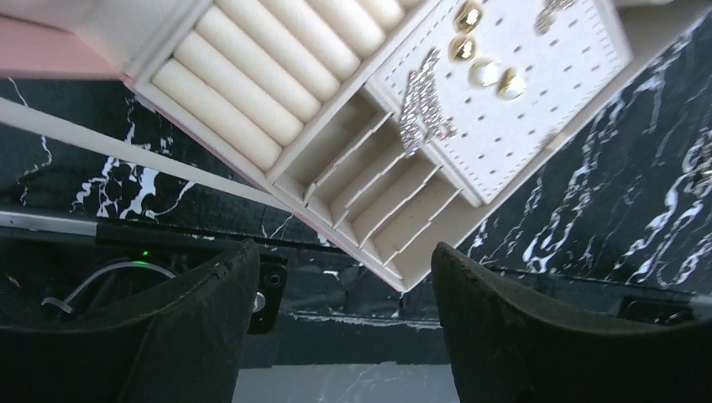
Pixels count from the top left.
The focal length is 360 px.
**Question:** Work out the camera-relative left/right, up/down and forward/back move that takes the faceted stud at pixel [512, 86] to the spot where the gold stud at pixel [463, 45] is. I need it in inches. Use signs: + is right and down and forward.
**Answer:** [-1.1, -0.5, -0.5]

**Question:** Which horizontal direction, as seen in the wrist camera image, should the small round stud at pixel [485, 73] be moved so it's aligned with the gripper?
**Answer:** left

